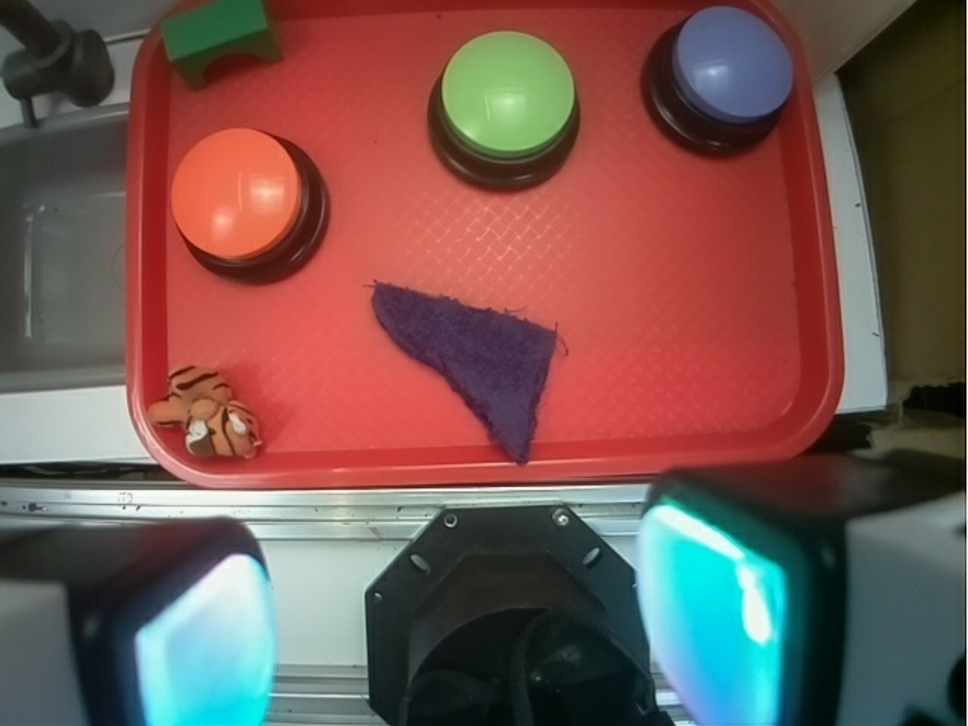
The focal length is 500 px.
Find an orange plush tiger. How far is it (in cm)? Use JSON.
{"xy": [207, 413], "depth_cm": 26.6}
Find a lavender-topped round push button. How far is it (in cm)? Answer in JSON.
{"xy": [732, 64], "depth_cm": 26.3}
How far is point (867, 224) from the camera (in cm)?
30.0
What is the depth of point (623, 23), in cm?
30.0
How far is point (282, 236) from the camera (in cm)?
27.0
